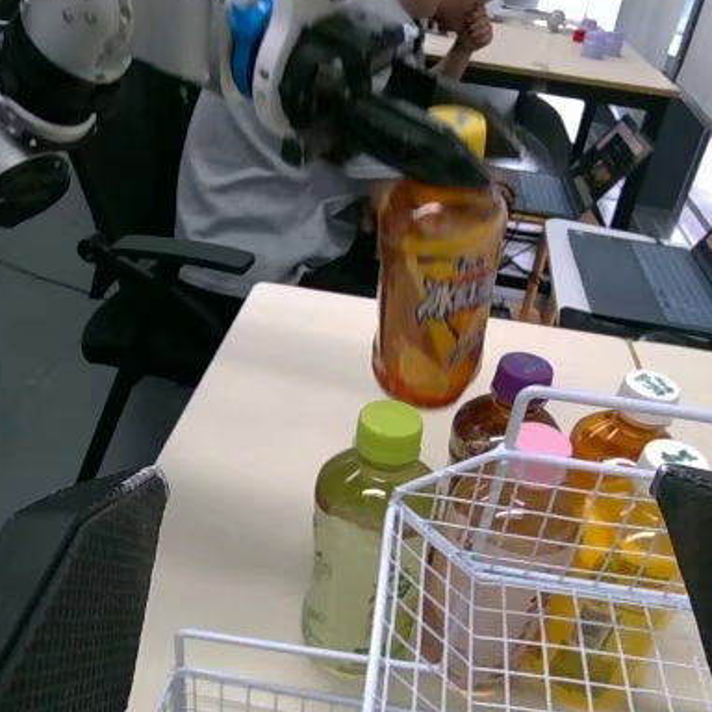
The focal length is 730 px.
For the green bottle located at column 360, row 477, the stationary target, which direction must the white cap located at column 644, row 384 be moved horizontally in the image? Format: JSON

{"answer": "left"}

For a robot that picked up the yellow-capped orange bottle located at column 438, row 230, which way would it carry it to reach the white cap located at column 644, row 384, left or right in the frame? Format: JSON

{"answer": "right"}

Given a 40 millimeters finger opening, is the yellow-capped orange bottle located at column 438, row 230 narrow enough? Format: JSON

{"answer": false}

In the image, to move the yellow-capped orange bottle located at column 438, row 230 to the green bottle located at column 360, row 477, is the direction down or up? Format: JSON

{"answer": "down"}

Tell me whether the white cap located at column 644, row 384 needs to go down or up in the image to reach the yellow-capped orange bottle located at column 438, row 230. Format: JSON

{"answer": "up"}

